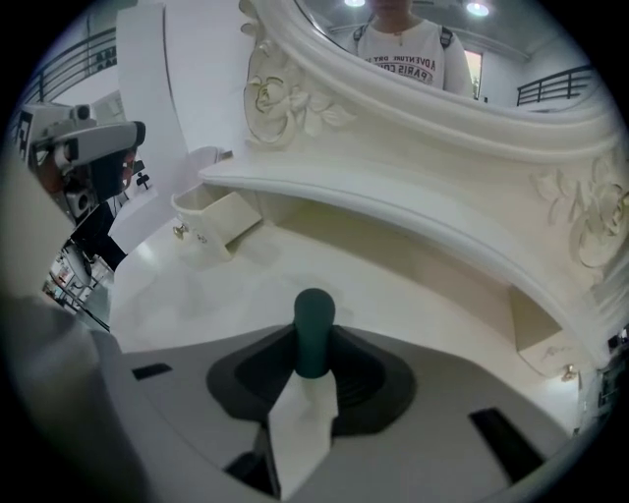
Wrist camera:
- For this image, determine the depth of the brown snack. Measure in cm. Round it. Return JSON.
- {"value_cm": null}
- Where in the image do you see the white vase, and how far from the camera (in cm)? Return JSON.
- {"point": null, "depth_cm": null}
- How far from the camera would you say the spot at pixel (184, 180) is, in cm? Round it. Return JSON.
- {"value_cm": 63}
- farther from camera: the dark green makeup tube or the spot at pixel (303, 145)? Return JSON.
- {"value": "spot at pixel (303, 145)"}
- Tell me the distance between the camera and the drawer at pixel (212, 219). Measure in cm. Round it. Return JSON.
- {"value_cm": 16}
